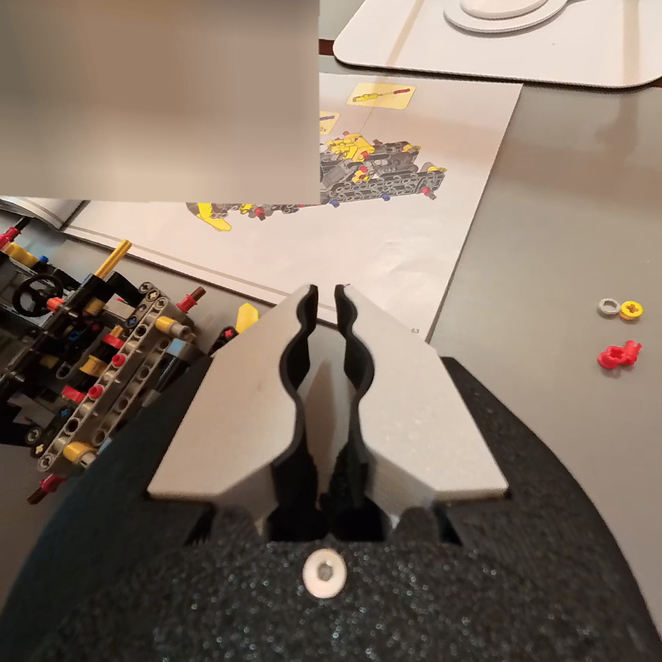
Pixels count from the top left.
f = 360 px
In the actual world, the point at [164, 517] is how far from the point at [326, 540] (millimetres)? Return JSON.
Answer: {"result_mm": 99}
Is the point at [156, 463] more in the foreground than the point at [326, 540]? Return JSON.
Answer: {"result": true}
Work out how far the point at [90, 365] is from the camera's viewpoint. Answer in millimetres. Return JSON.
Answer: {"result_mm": 167}
